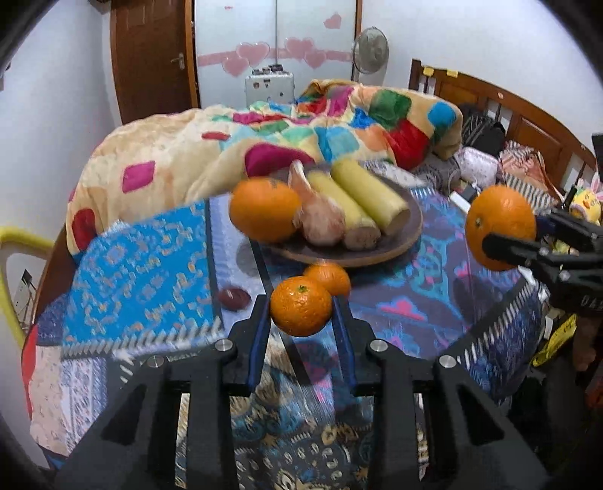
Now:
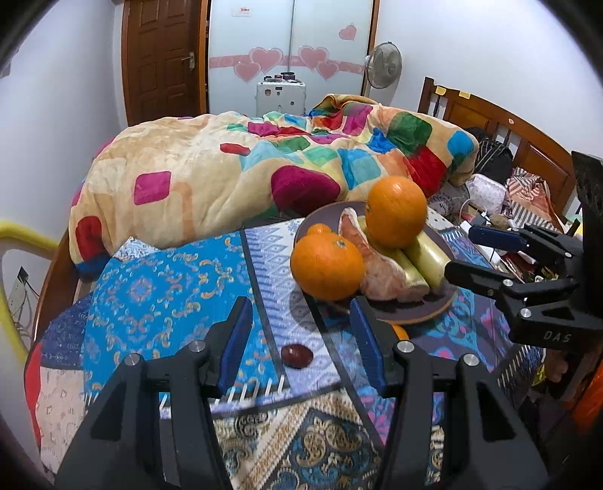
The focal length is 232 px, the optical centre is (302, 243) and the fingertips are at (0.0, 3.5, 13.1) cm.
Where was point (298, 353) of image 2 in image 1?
[236, 297]
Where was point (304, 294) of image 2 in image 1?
[251, 244]
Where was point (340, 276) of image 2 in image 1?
[271, 214]
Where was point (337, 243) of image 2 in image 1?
[269, 184]
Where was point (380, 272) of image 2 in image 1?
[319, 211]
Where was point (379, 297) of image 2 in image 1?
[321, 237]
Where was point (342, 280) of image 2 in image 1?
[273, 219]
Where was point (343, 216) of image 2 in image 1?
[291, 168]
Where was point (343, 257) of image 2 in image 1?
[273, 196]
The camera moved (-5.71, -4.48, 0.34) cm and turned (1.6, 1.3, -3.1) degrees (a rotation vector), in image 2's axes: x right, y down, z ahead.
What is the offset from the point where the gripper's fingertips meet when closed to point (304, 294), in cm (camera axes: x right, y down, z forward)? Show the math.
Same point in image 1: (251, 244)
Lens distortion: small
Without the rotation = (251, 244) rotated by (-1.6, -1.3, 3.1) degrees = (245, 248)
Disparity in x = 245 - 304 = -59 px
Pixels from centre = 245 - 302 = -57 px
Depth = (focal length * move right - pixels from centre * move ahead) / disparity = (232 * (-5.71) - (-57) * 0.34) / (-59) = (-1324.72 - (-19.38)) / (-59) = -1305.34 / (-59) = 22.1 cm
Right of the camera: about 0.2 cm
Down from the camera: about 5.0 cm
Offset = (right, down, depth) - fingertips = (0.2, 5.0, 22.1) - (0.0, 3.5, 13.1) = (0.2, 1.5, 9.0) cm
Between the fingers? no
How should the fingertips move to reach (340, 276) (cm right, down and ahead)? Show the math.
Same point in image 1: (271, 214)
Lens distortion: small
Without the rotation = (271, 214) rotated by (-1.6, -1.3, 3.1) degrees = (267, 219)
Disparity in x = 267 - 340 = -73 px
Pixels from centre = 267 - 302 = -35 px
Depth = (focal length * move right - pixels from centre * move ahead) / disparity = (232 * (-5.71) - (-35) * 0.34) / (-73) = (-1324.72 - (-11.9)) / (-73) = -1312.82 / (-73) = 18.0 cm
Right of the camera = (x - centre x) * depth / focal length = (340 - 302) * 18.0 / 232 = 2.9 cm
Down from the camera = (y - centre y) * depth / focal length = (276 - 243) * 18.0 / 232 = 2.6 cm
Offset = (right, down, depth) - fingertips = (2.9, 2.6, 18.0) - (0.0, 3.5, 13.1) = (2.9, -0.9, 4.9) cm
Between the fingers? no
